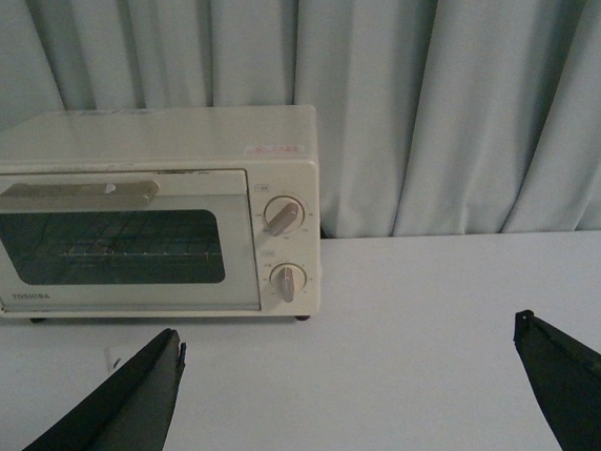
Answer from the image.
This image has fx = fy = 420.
the spot at pixel 47,100 observed depth (inches):
20.9
the oven at 140,207 distance from lens (inches):
13.9
distance between the spot at pixel 47,100 and the oven at 140,207 (inches):
11.6
the spot at pixel 182,193 depth from viewpoint (inches):
14.8
distance from camera to the spot at pixel 257,91 (inches):
20.7
3D distance between the spot at pixel 257,91 and the spot at pixel 350,68 (inches):
4.6
